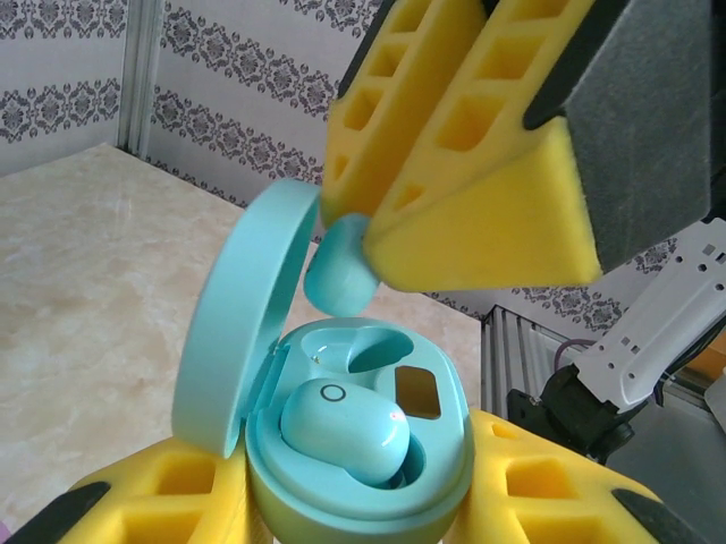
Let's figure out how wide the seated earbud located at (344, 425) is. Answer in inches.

0.5 in.

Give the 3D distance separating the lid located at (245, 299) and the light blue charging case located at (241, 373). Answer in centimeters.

1.0 cm.

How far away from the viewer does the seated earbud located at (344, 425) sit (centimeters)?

6.8 cm.

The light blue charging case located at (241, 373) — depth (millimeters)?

62 mm.

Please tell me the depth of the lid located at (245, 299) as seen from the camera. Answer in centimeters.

6.1 cm.

